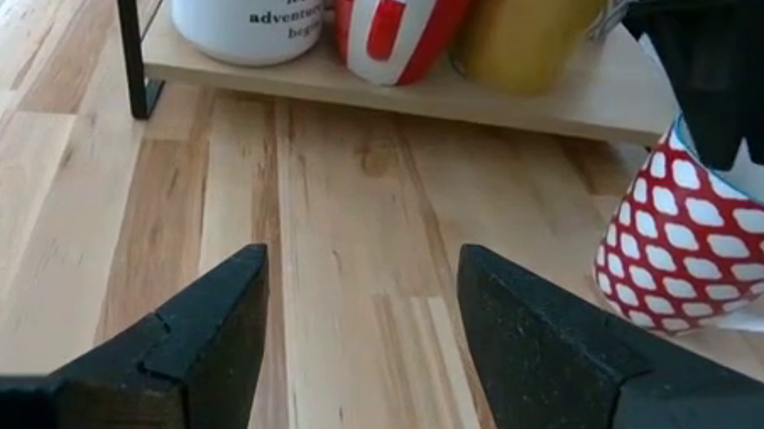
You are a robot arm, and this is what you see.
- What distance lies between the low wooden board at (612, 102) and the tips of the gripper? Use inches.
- approx 14 in
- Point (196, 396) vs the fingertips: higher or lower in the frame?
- Point (196, 396) is lower in the frame.
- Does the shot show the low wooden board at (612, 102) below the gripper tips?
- No.
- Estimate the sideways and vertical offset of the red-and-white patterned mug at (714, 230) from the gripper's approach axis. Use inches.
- The gripper should go 7 in to the right and 2 in down.
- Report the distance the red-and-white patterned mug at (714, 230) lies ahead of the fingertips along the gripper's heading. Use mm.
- 130 mm ahead.
